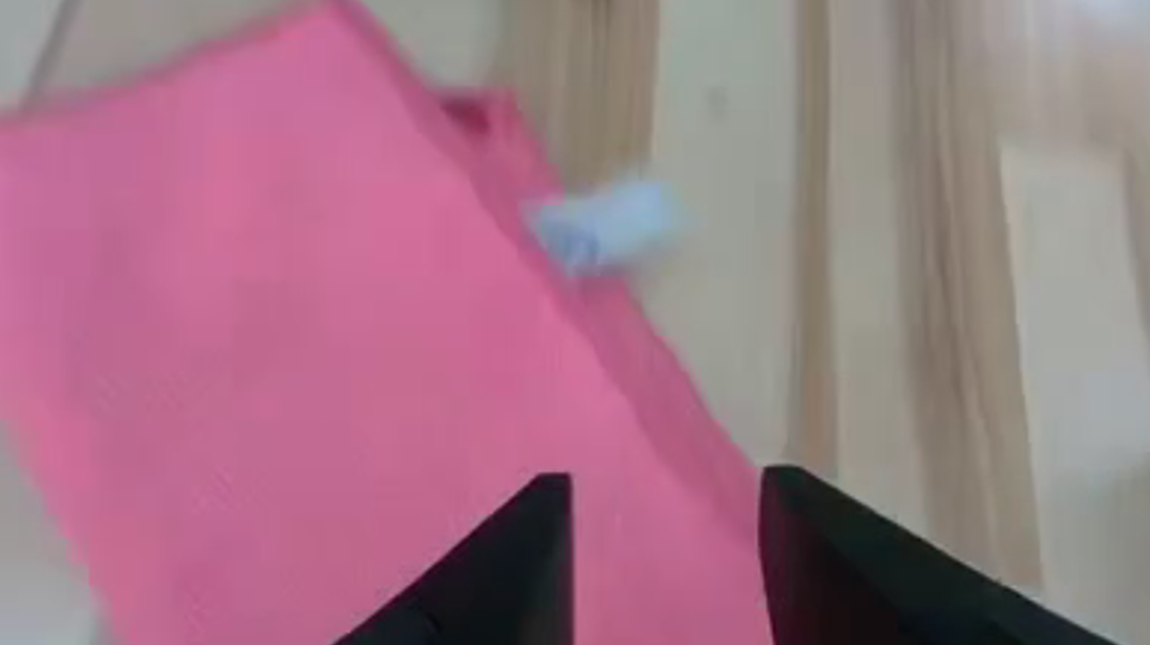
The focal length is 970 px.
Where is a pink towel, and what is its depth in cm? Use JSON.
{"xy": [277, 334], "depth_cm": 18.3}
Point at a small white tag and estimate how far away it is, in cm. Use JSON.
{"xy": [607, 227], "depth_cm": 20.7}
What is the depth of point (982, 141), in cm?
23.5
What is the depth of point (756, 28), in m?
0.238
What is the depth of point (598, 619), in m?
0.175
